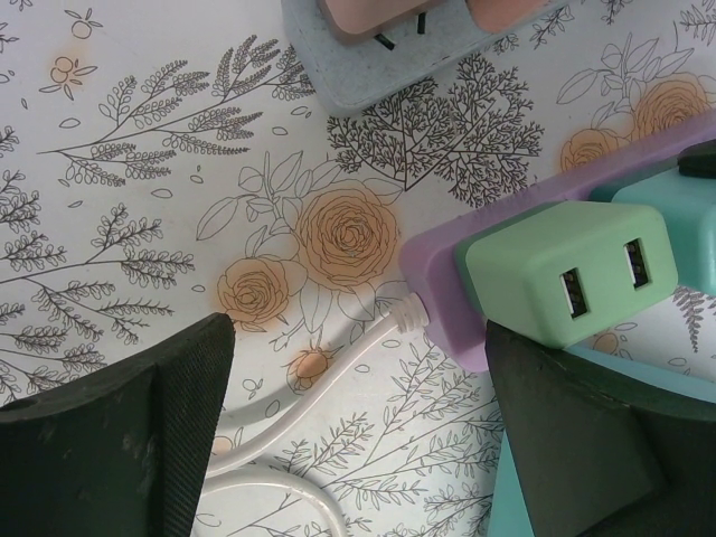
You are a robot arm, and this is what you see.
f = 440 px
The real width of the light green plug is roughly 2in.
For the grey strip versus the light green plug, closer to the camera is the light green plug.
